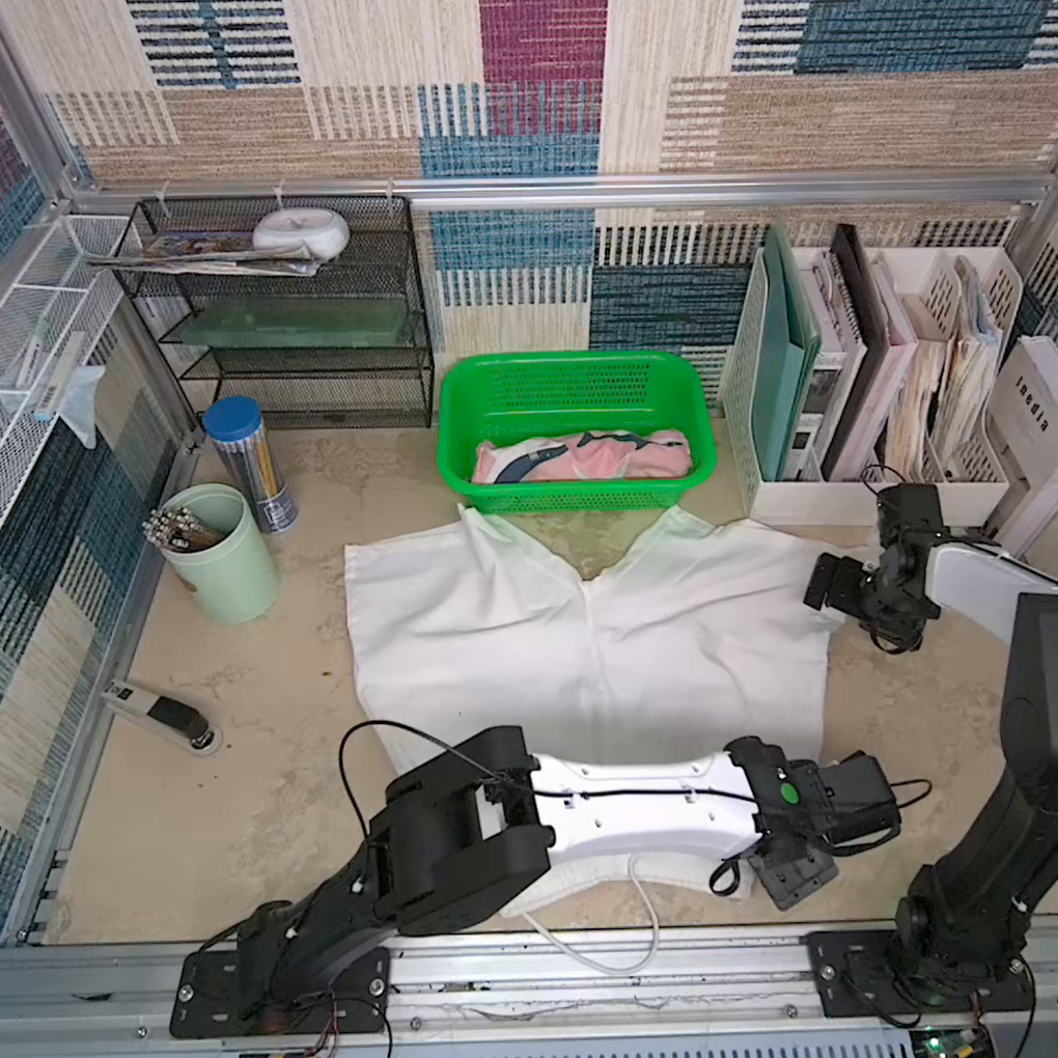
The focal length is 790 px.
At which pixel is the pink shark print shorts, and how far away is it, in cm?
(600, 453), 106.8 cm
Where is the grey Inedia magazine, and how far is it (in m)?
(1047, 430), 0.956 m
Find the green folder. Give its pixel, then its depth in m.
(785, 363), 0.884 m
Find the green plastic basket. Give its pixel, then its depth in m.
(593, 429), 1.102 m
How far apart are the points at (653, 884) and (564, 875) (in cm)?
9.3
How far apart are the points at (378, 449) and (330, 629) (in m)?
0.31
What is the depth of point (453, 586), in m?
1.03
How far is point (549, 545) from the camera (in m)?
1.07
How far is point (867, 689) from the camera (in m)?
0.94
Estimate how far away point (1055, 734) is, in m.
0.50
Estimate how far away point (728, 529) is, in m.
1.07
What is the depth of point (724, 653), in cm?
96.1
